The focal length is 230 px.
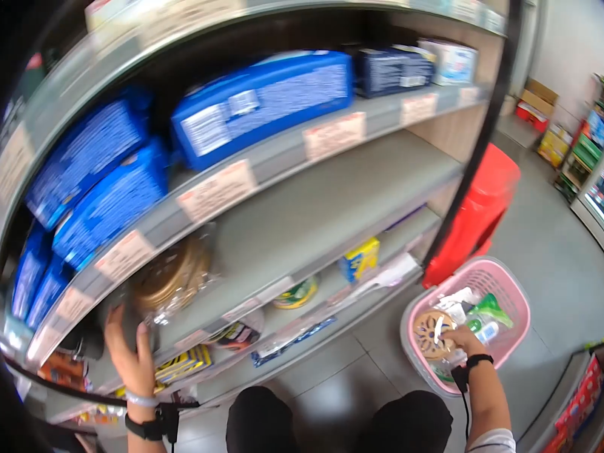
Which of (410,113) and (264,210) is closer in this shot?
(410,113)

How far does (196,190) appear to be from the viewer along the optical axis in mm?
153

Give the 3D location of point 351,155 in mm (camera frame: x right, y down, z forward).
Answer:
(94, -141, 436)

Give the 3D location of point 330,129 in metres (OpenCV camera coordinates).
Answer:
(0.021, -0.078, 0.174)

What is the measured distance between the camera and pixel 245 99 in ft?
0.482

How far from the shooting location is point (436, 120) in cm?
37.9

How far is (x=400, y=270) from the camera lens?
1.998 feet

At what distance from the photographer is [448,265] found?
0.635 meters

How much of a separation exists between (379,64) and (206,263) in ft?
1.100

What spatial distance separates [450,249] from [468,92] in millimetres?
506

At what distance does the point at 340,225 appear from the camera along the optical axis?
0.350 m

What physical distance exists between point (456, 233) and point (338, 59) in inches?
22.99

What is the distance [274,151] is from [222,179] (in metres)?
0.043

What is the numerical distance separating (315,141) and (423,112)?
0.451 feet

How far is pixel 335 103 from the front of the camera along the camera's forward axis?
184 millimetres

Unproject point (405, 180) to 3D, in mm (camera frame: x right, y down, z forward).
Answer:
(181, -84, 376)

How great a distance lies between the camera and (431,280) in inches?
28.00

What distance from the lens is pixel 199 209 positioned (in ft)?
0.539

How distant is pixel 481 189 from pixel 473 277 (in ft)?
1.095
